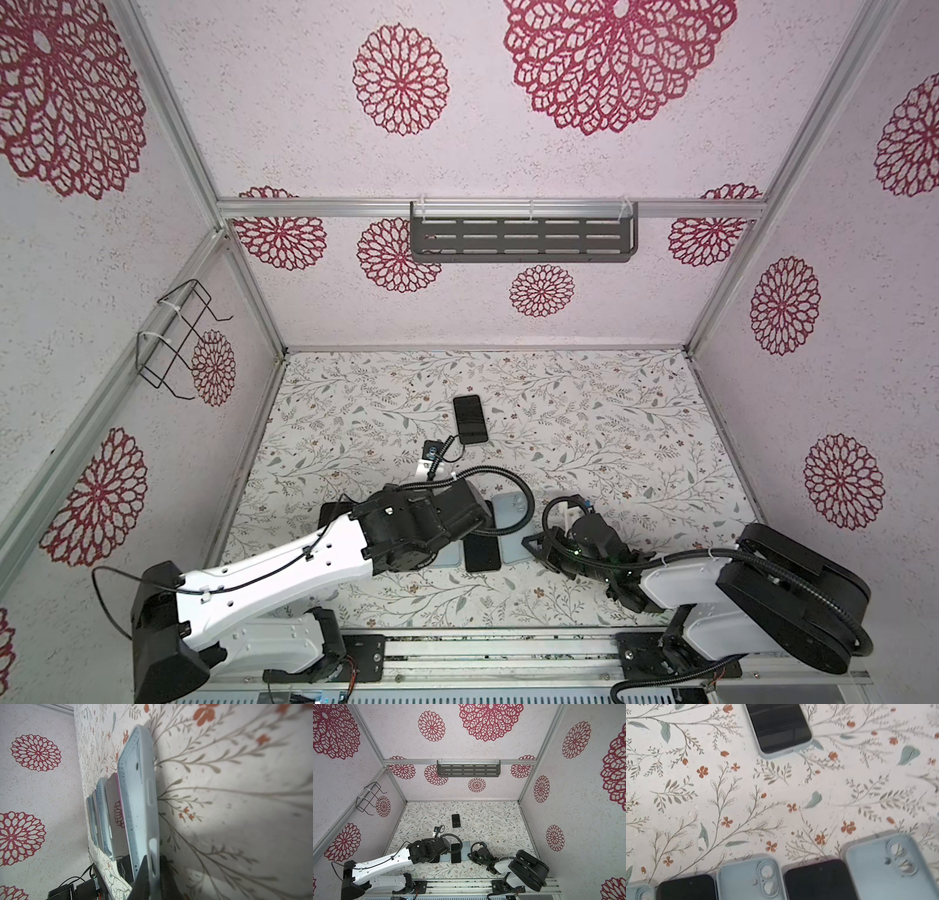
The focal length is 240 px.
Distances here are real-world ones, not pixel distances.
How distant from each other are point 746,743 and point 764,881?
0.602 ft

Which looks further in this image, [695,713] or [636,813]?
[695,713]

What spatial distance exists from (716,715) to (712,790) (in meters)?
0.118

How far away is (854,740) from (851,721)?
0.028 m

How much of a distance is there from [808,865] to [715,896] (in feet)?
0.363

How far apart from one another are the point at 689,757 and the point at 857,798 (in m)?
0.229

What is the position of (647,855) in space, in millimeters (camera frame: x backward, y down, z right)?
(-274, 62, -169)

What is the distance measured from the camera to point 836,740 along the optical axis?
0.369 meters

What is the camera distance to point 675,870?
0.271m

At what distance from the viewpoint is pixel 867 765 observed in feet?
1.162

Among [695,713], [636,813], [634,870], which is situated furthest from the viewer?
[695,713]

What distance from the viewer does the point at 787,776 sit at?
0.339m

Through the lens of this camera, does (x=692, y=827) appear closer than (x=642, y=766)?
Yes

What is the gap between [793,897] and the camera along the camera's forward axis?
0.870ft

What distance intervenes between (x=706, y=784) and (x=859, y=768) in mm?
199

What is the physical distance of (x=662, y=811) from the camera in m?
0.301

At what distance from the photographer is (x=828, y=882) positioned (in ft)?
0.907

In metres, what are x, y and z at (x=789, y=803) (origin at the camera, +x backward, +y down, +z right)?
(-0.323, 0.003, 0.005)

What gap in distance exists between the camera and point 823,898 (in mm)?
269

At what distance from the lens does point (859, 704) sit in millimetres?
396

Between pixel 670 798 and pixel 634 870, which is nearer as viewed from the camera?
pixel 634 870

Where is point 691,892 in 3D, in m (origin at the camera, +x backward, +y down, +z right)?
(-0.254, 0.096, -0.103)

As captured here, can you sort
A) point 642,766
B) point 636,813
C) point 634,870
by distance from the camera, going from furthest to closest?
1. point 642,766
2. point 636,813
3. point 634,870
